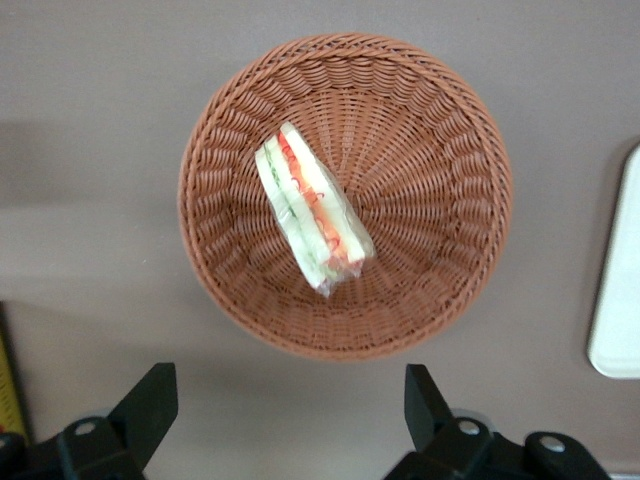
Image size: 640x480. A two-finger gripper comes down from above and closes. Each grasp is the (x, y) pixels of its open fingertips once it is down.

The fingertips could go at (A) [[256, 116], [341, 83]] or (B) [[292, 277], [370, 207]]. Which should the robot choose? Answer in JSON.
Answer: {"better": "B", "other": "misses"}

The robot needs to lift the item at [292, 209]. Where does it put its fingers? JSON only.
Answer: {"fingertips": [[281, 263], [366, 206]]}

